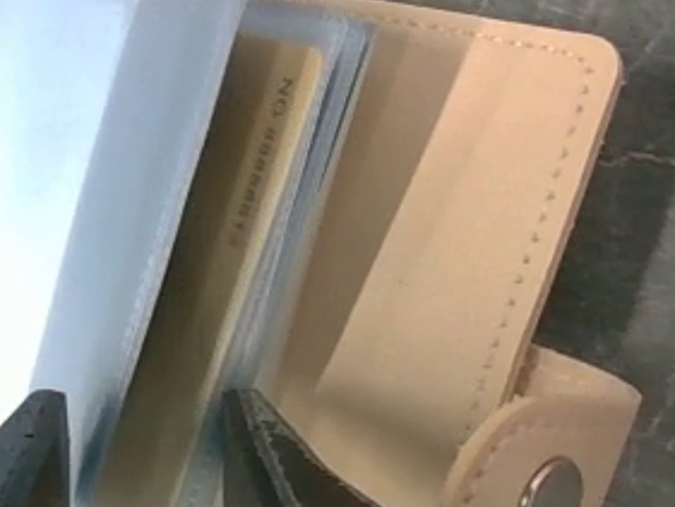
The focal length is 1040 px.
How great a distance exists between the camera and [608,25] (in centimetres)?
16.3

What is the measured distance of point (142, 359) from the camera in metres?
0.155

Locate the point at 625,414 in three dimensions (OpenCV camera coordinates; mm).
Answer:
(38, 22, 149)

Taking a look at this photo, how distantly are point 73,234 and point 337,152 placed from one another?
2.23 inches

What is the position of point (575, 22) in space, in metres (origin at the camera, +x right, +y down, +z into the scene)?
(0.034, -0.034, 0.165)

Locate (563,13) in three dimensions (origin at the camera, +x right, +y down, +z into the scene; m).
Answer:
(0.033, -0.036, 0.165)

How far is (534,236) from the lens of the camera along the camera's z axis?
14.3 cm

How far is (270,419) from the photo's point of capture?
0.419 ft

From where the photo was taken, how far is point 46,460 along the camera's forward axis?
11.4 centimetres

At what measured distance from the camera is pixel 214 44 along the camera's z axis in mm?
145

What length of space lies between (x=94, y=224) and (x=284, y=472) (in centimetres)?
7.3

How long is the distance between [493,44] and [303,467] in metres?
0.067

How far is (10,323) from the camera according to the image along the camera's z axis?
0.195 meters

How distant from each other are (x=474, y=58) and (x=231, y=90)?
0.034m

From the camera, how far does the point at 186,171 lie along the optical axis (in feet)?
0.475

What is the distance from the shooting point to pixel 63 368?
0.542 feet

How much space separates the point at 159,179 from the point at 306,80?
2.5 cm

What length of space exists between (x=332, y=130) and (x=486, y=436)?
0.152ft
